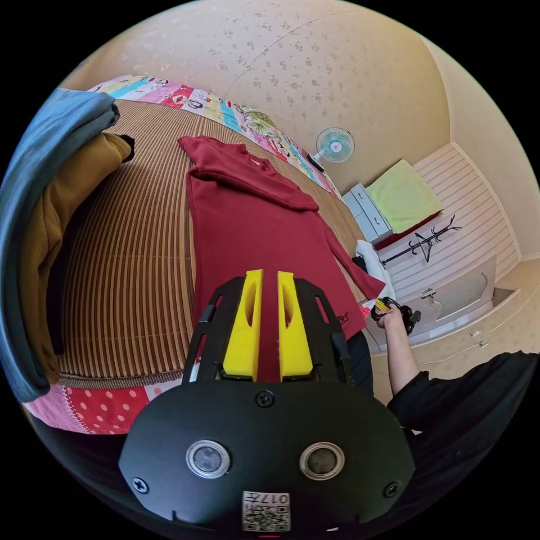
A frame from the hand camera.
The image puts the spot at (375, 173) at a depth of 211.9 centimeters.
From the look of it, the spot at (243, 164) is 43.9 centimeters from the camera.
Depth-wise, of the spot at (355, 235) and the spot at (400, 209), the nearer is the spot at (355, 235).
